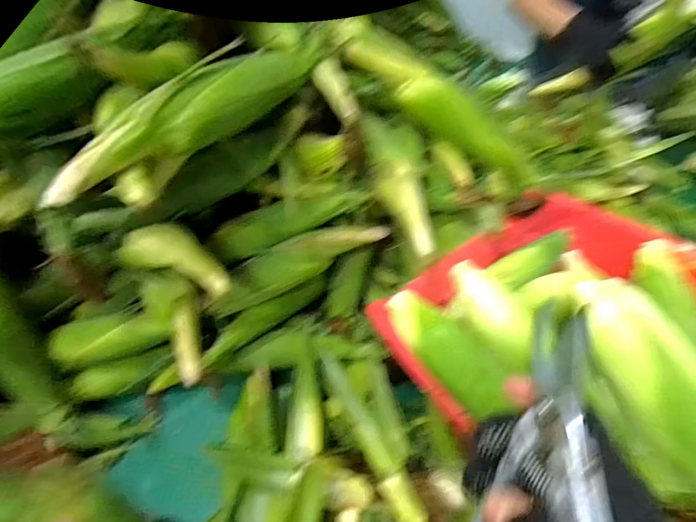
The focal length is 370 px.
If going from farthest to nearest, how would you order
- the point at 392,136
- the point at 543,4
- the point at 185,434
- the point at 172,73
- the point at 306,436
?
the point at 543,4, the point at 185,434, the point at 392,136, the point at 306,436, the point at 172,73

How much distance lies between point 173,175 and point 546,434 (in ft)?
1.392

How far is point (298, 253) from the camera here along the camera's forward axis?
21.86 inches

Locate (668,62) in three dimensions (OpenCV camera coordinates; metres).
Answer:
(0.657, -0.407, 0.760)

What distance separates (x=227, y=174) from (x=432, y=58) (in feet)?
3.556

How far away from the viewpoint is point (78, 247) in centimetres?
46.4

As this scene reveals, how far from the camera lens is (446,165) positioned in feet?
1.860

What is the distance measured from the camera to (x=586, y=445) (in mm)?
172

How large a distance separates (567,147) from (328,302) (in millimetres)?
598

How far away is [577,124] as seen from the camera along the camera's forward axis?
2.505 feet

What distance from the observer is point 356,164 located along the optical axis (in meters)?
0.518

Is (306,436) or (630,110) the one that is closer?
(306,436)

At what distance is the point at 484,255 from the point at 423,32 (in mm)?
1033

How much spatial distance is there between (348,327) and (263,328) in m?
0.141

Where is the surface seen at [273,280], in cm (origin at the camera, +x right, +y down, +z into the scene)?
(-11.1, 3.0, 55.4)

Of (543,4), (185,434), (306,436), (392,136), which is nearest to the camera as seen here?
(306,436)

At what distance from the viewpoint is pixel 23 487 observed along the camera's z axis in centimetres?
48.1

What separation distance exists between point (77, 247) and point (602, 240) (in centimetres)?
78.7

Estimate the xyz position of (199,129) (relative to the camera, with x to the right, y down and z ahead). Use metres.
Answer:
(-0.155, -0.137, 0.386)

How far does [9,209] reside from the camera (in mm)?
521

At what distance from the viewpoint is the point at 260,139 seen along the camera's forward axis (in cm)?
49.8

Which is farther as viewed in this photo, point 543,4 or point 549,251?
point 543,4
